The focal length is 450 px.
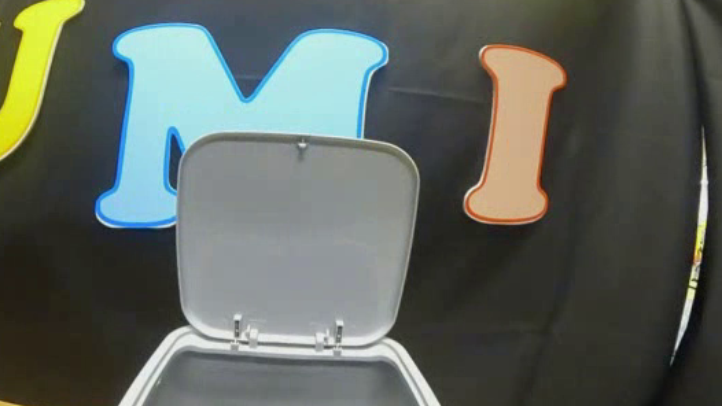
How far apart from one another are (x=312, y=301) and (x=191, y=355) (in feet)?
0.380

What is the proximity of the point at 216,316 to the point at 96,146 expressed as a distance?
308 mm

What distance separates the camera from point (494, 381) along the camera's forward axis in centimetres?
60.4

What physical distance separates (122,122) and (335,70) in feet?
0.864

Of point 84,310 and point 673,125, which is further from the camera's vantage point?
point 673,125

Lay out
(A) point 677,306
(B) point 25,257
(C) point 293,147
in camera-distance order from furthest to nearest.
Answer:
(A) point 677,306 > (B) point 25,257 > (C) point 293,147

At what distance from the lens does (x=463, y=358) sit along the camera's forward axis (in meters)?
0.591

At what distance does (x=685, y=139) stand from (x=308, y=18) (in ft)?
2.015

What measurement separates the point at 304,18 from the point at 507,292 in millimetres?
505

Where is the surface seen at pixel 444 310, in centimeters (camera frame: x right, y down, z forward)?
(11.6, 16.5, 58.0)

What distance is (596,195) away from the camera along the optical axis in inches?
23.73

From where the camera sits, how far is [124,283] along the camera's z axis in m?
0.486

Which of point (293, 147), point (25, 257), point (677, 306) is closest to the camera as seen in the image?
point (293, 147)

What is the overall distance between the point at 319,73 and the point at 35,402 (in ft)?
2.269

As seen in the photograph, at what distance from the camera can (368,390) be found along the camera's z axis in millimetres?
352

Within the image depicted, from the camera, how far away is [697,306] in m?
0.526

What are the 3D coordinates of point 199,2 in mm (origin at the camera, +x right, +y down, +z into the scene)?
(-198, -310, 489)

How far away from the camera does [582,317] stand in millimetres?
601

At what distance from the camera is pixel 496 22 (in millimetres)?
568

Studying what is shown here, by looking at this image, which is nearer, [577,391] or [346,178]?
[346,178]

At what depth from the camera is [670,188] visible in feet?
1.933

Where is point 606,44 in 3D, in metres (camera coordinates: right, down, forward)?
(0.396, -0.321, 0.599)
